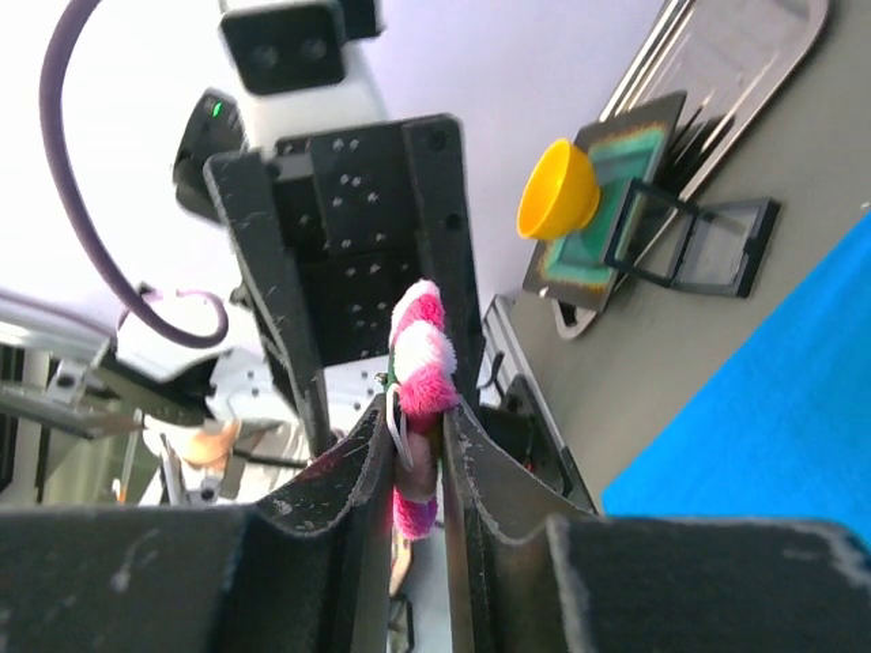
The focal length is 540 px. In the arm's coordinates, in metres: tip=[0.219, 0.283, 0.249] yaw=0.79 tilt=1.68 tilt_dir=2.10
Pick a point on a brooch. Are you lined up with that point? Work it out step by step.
Brooch: at (421, 357)
Going straight down, the gripper lands: right of the picture
Offset right in the picture: about 0.024 m, after correcting for the viewing angle (in raw pixels, the point is left of the landing spot)
Offset up in the picture: about -0.013 m
Picture right, in the arm's axes = (cos(yaw), sin(yaw)) = (cos(0.79), sin(0.79)) = (0.704, 0.710)
Picture up, in the arm's axes = (-sin(yaw), cos(yaw)) = (-0.710, 0.704)
Move = offset right * picture right + offset up * picture up = 0.024 * (0.704, 0.710) + (-0.013) * (-0.710, 0.704) = (0.026, 0.008) m
Target = tip + move = (0.219, 0.283) + (0.026, 0.008) = (0.245, 0.291) m
Length of the move = sqrt(0.026^2 + 0.008^2) = 0.027 m
Lined up (within 0.02 m)? 0.027 >= 0.02, so no
